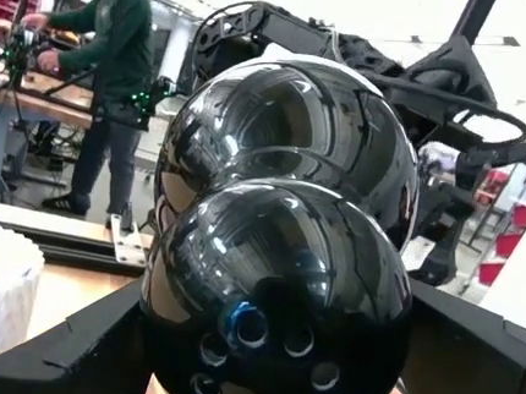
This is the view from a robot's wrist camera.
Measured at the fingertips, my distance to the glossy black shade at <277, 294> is 4 cm.
